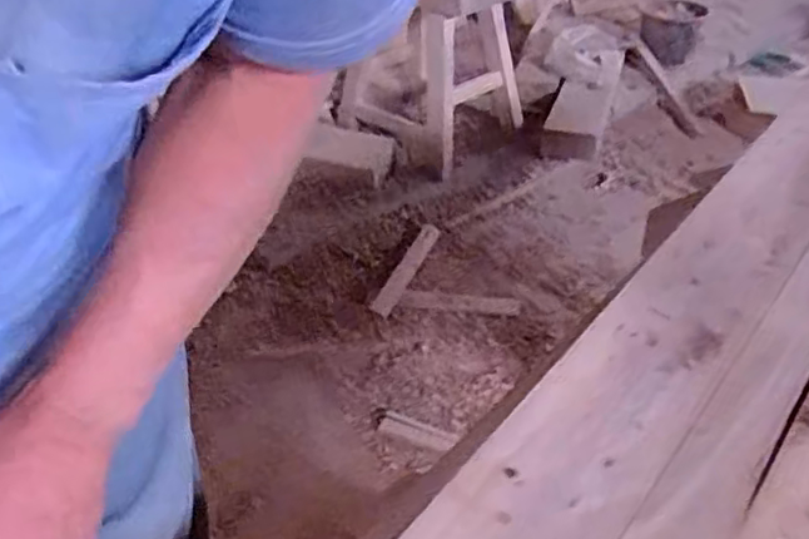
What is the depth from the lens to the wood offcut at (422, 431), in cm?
146.7
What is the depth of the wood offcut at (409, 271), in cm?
189.7
